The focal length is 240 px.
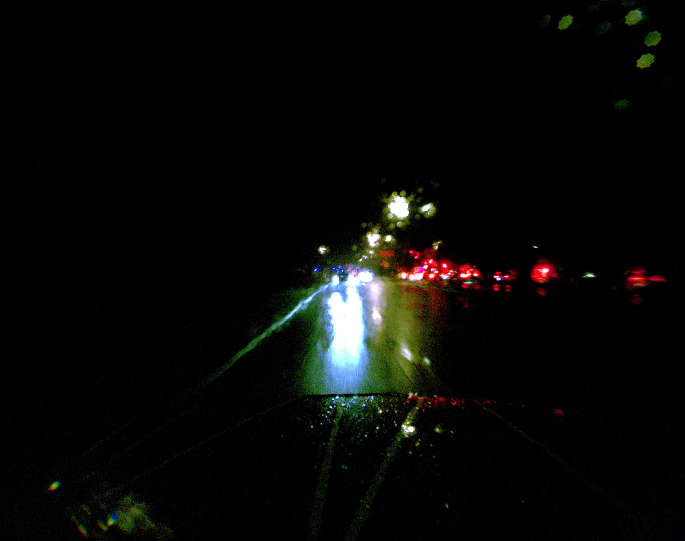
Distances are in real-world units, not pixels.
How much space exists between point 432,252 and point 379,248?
53.1 feet

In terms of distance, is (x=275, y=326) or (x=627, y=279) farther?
(x=627, y=279)

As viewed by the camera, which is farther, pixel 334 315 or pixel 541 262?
pixel 541 262

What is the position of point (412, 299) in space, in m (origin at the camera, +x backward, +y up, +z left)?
(-14.74, -1.59, -4.19)

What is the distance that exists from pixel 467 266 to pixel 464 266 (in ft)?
2.55

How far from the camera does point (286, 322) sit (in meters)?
8.46

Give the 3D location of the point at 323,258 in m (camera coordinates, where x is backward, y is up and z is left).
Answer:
(-62.84, 3.81, 5.27)

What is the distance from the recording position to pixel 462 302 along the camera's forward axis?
12694 millimetres

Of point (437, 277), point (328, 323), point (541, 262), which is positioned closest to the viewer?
point (328, 323)

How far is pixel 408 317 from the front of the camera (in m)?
8.75

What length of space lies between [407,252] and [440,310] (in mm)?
53988

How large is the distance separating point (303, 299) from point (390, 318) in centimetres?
659

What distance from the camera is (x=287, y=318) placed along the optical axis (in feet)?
29.6

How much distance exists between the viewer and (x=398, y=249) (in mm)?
52480

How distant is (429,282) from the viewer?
31.2 metres

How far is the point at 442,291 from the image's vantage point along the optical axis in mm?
19289

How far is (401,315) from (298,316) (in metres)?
4.15

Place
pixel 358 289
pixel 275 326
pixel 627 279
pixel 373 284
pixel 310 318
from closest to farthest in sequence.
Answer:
1. pixel 275 326
2. pixel 310 318
3. pixel 627 279
4. pixel 358 289
5. pixel 373 284

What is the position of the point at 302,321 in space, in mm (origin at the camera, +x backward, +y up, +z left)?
(-8518, -1725, 1452)

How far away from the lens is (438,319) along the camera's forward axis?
8376 millimetres

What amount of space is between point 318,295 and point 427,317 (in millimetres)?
10782

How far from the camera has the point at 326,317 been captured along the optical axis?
364 inches

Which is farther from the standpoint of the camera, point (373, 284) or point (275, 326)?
point (373, 284)
